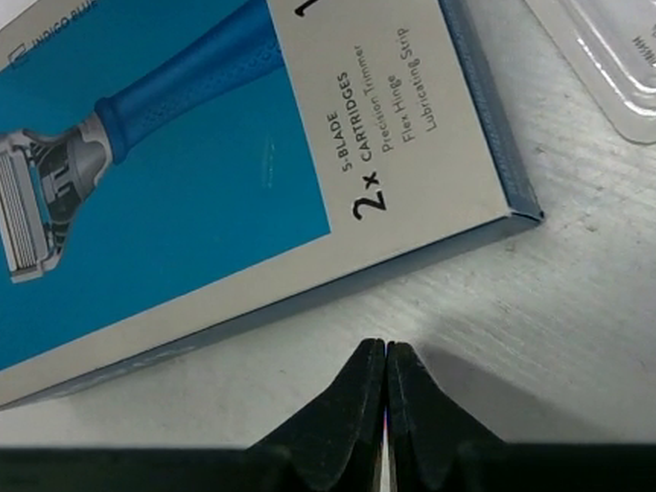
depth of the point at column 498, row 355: 149 millimeters
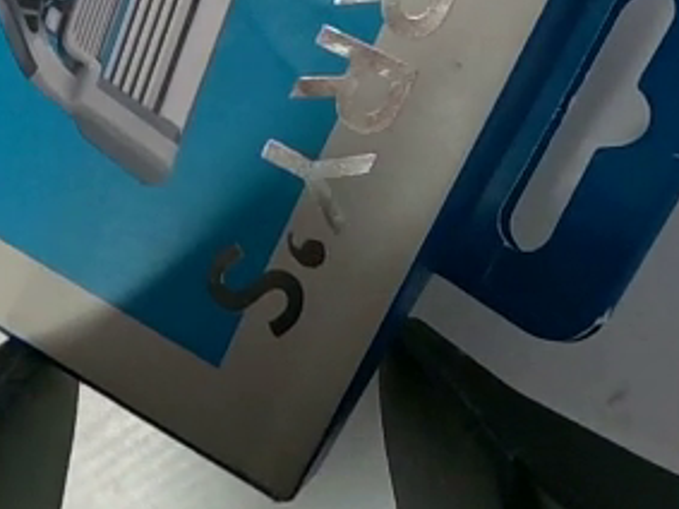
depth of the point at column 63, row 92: 110 millimeters
